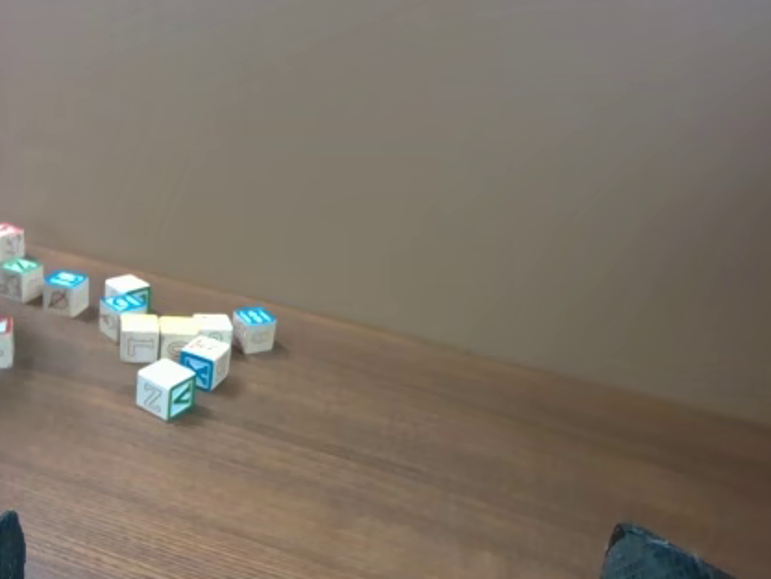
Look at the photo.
required lateral move for the pale bird-marked cube seen at (165,385):
left
the pale bird-marked cube seen at (165,385) offset from the fingertips along pointing direction:
0.294 meters
